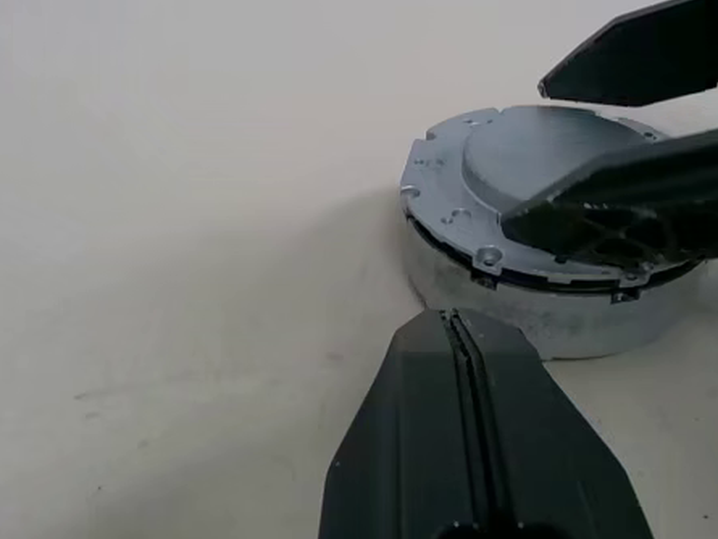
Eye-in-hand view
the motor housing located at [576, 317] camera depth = 15 cm.
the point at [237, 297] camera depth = 19 cm.
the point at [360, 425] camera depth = 7 cm.
